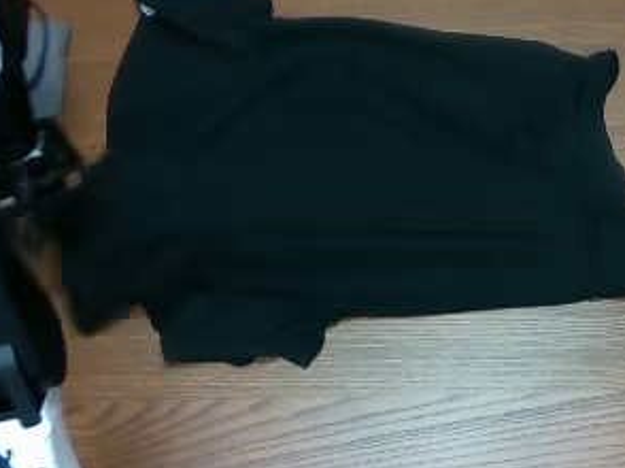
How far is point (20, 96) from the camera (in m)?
0.711
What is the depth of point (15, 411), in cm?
56.4
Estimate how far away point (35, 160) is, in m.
0.756
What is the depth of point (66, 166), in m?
0.775
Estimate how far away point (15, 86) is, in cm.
70.2
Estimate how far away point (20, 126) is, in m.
0.725
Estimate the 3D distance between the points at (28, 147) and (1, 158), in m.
0.022
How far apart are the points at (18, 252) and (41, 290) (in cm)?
3.6
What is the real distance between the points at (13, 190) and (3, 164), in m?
0.024
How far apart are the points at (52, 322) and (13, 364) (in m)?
0.043
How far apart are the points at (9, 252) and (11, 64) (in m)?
0.216
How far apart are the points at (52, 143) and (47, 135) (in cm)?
1.1
